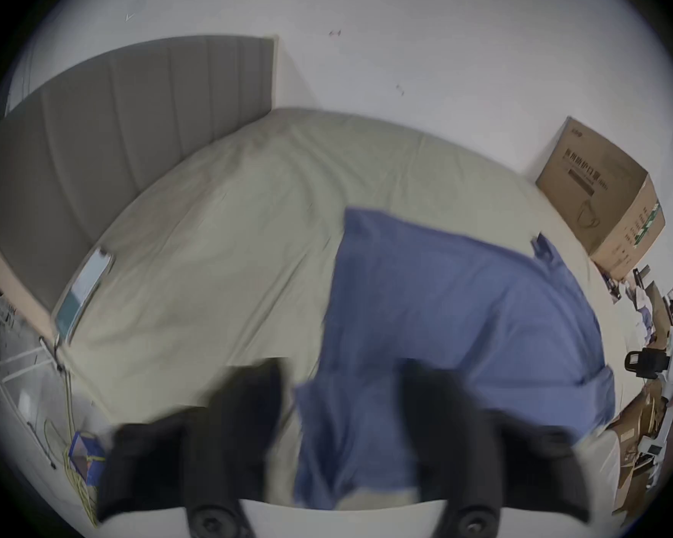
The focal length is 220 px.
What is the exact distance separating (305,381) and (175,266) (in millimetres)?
223

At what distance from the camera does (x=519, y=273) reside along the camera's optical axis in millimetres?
301

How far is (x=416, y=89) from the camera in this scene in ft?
2.296

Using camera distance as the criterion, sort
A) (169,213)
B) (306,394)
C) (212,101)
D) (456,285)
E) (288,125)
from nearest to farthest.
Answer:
(306,394)
(456,285)
(169,213)
(212,101)
(288,125)

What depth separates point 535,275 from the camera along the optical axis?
0.999 ft

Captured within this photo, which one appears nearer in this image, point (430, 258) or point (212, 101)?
point (430, 258)

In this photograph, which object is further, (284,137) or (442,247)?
(284,137)

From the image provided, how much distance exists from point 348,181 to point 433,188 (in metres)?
0.202

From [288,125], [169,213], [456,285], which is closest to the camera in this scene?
[456,285]

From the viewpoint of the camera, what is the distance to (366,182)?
408mm

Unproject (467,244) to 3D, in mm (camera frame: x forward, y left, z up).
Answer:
(321, -220, 41)

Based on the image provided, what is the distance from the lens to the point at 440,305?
0.244 m

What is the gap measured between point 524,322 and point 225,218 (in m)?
0.483

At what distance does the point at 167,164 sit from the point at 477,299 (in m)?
0.690

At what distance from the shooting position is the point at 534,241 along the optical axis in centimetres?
39.1

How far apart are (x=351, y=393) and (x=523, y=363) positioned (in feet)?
0.795

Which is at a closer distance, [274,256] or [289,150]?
[274,256]

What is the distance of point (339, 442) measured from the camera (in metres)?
0.145

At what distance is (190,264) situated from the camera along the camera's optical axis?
0.244 m

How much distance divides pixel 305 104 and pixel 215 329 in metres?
1.063

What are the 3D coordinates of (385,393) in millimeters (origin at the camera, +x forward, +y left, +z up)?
(180, -45, -118)

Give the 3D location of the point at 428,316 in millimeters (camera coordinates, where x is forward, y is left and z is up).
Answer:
(233, -106, -55)

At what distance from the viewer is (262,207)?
0.326m
